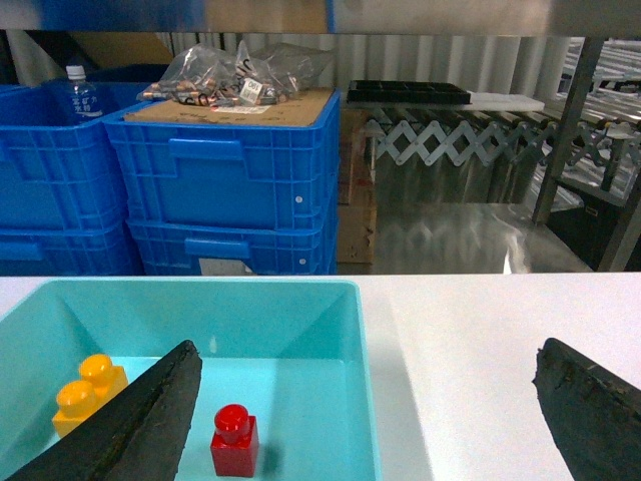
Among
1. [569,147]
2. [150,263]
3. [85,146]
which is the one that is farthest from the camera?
[569,147]

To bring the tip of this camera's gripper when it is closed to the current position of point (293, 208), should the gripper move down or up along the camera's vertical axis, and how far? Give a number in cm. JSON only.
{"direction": "up", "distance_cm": 8.7}

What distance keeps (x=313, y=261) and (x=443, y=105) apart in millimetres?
1110

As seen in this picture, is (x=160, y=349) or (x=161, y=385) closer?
(x=161, y=385)

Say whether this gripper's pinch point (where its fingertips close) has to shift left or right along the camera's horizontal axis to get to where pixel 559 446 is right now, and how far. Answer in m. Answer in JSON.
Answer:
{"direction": "right", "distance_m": 0.044}

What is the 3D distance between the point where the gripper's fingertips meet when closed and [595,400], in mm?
50

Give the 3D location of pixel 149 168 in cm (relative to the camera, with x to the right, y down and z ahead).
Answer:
(-26.3, -12.4, 60.4)

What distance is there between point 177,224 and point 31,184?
206 mm

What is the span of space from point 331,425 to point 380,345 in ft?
0.41

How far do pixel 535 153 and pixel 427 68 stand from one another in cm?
73.4

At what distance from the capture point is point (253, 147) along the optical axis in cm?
56.7

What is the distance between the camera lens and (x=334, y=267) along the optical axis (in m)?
1.01

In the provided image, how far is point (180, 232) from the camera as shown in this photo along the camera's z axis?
0.65 m

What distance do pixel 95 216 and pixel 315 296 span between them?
1.330 feet

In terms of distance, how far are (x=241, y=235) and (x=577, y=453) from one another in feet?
1.92

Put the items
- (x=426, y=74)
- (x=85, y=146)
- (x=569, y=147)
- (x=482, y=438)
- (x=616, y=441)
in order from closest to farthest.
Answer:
(x=616, y=441) → (x=482, y=438) → (x=85, y=146) → (x=569, y=147) → (x=426, y=74)

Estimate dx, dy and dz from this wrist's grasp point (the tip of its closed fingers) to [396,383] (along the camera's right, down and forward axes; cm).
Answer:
(6.5, 11.6, 32.2)

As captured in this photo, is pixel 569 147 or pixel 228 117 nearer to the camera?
pixel 228 117

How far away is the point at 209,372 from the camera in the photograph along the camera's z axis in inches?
16.78

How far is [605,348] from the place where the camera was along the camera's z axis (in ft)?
1.58

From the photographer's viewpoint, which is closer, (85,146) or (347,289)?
(347,289)

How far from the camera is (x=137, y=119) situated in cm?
60.1

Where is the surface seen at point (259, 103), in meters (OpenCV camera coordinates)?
(-0.125, -0.281, 0.767)

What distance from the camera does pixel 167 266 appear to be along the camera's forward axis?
68.5cm

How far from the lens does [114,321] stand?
1.388 ft

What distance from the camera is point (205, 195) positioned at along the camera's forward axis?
618 millimetres

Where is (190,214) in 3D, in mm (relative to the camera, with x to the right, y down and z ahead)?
(-212, -57, 637)
